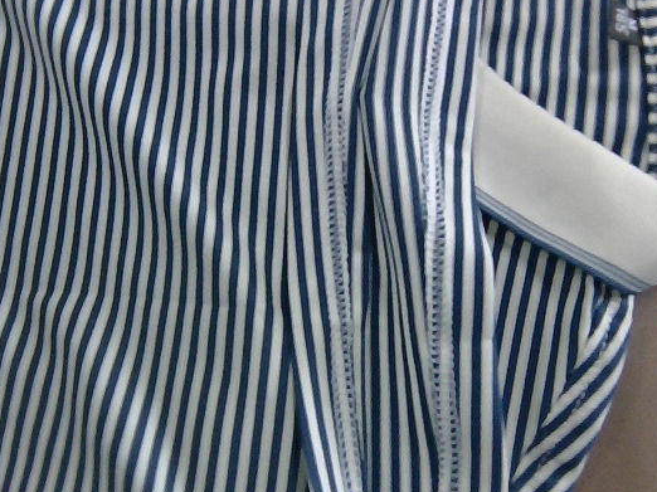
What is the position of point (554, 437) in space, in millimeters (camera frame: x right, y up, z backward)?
(72, -61, -190)

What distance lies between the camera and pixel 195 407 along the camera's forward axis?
0.630 ft

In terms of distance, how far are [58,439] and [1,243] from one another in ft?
0.236

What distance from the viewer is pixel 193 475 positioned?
0.188m

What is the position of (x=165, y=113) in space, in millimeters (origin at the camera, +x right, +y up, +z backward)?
(-59, 48, -207)

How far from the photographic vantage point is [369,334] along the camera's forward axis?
195mm

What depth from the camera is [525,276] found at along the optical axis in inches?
7.87

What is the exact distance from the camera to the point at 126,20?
0.213 meters

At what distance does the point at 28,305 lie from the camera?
20.3 centimetres

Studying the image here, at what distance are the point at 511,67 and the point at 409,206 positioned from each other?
0.069m

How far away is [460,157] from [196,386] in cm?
11.7

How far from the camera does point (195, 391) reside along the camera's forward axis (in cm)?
19.3

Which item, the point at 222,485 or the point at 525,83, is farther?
the point at 525,83

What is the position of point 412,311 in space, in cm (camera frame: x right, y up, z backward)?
(2.7, -2.1, -18.9)

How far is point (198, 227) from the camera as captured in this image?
19.8cm

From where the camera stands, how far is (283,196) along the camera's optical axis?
20.0 cm

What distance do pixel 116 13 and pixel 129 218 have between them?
0.079 m

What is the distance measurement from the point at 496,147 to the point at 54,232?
0.158 m

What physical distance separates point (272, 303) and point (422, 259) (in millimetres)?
51
